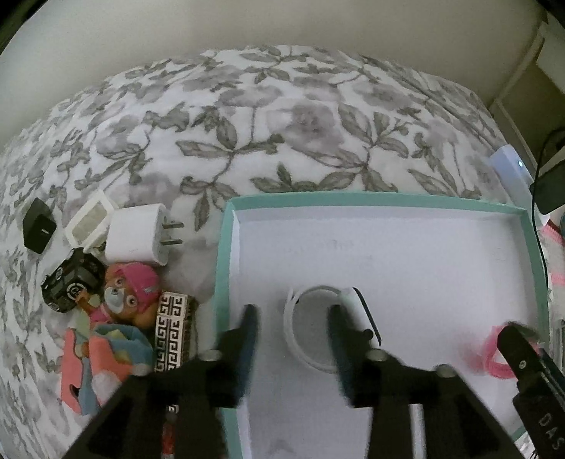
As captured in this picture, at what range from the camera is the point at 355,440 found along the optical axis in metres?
0.103

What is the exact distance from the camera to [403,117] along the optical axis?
218mm

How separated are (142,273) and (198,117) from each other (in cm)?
15.8

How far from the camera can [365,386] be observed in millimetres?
60

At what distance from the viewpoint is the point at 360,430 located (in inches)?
4.17

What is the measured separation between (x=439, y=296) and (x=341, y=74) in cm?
27.3

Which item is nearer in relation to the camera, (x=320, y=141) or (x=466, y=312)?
(x=466, y=312)

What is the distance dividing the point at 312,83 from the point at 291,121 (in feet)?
0.272

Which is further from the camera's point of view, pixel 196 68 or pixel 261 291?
pixel 196 68

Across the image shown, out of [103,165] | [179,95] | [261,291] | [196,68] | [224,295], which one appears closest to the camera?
[224,295]

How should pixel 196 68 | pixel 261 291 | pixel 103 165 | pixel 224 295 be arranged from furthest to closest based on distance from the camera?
pixel 196 68 > pixel 103 165 > pixel 261 291 > pixel 224 295

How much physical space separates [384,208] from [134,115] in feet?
0.948

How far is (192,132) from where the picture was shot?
0.198 meters

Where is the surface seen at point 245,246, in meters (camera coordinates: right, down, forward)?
(-0.025, 0.011, 0.155)

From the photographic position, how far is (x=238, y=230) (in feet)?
0.514

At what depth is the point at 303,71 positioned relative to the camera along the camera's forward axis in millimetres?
247

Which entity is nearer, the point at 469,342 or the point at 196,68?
the point at 469,342

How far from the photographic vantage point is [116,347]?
93 mm

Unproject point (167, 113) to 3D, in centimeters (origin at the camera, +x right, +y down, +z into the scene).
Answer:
(-12.6, -13.0, 21.6)

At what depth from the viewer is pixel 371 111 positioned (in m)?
0.203

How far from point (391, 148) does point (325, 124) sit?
6.6 cm

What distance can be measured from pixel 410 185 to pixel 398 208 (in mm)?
47

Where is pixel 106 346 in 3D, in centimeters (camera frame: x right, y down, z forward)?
(-9.6, 5.9, 8.9)
